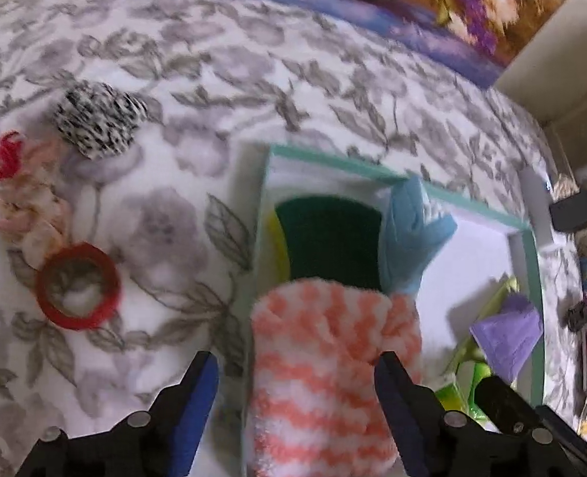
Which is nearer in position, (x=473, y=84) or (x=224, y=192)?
(x=224, y=192)

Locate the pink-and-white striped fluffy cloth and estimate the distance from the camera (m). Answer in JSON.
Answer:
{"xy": [326, 376], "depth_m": 0.130}

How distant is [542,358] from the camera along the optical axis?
0.23 m

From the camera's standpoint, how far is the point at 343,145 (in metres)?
0.26

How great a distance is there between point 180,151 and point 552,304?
444mm

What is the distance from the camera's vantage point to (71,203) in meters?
0.18

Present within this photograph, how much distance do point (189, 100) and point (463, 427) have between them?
27.0 cm

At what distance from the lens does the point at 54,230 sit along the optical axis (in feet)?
0.52

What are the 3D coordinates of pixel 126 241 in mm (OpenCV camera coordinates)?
(-108, 0, 187)

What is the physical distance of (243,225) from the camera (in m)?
0.21

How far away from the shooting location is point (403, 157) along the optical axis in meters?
0.28

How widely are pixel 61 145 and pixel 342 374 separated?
0.25 meters

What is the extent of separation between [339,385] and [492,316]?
0.17 metres

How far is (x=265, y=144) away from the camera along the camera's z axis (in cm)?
24.0

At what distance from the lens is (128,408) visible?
0.500 feet

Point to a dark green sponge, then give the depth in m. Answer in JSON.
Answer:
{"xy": [326, 236], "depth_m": 0.192}

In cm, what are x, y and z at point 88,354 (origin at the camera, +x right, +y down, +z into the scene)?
(-12.7, 6.7, 15.6)

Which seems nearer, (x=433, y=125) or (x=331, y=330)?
(x=331, y=330)

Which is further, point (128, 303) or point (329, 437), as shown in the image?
point (128, 303)
